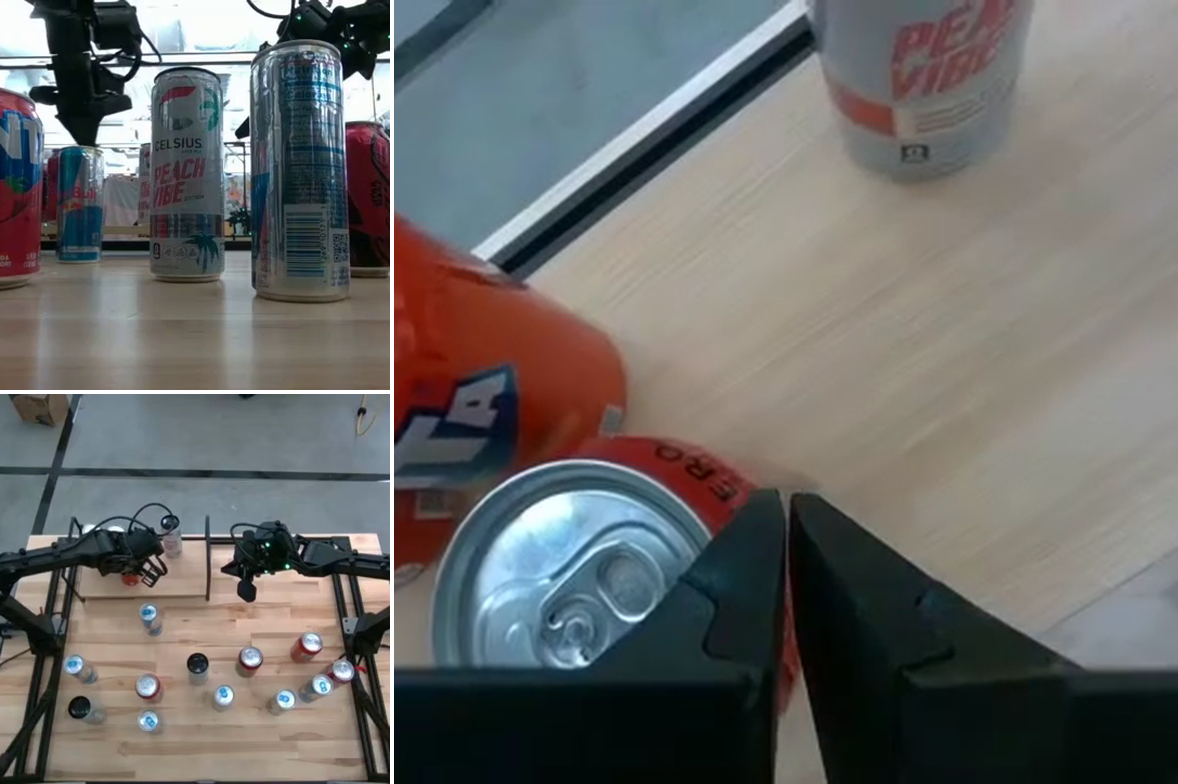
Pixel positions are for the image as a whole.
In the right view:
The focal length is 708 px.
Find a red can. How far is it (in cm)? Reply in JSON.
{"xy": [595, 571], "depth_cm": 13.8}
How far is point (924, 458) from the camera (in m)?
0.217
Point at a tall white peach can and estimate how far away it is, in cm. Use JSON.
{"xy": [921, 77], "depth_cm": 17.1}
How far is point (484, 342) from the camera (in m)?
0.161
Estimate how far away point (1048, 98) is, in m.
0.221
